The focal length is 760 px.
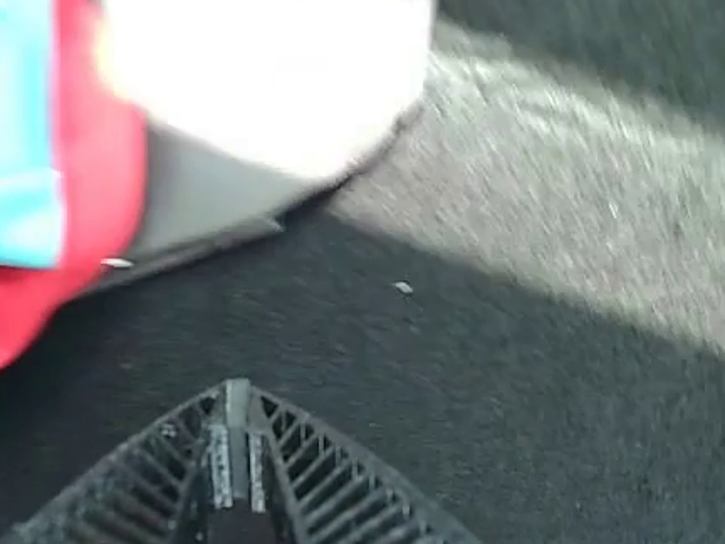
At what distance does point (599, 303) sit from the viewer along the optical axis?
229mm

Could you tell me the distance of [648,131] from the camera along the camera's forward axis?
21.4 centimetres

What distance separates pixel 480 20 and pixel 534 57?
17mm

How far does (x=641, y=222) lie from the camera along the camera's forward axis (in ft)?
0.73

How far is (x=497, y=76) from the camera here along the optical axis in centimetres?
20.6

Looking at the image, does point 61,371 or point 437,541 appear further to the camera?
point 61,371

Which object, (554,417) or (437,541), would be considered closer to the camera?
(437,541)

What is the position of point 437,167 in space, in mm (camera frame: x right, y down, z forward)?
(20, -29, 212)

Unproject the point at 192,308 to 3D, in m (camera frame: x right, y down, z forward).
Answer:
(-0.050, 0.011, 0.222)

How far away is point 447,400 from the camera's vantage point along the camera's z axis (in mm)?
234

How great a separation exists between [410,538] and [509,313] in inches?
5.55

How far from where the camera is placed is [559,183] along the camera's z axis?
21.7 centimetres

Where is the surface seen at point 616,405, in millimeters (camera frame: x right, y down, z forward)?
(77, 41, 238)

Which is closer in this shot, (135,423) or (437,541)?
(437,541)

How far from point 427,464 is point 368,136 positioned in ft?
0.34

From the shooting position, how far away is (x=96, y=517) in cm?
9.4

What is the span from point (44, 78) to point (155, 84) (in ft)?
0.10

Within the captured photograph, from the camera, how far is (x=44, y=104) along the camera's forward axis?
171 millimetres

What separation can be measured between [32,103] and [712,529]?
236 mm

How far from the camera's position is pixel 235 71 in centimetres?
19.7

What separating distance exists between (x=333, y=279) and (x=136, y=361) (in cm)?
6.4
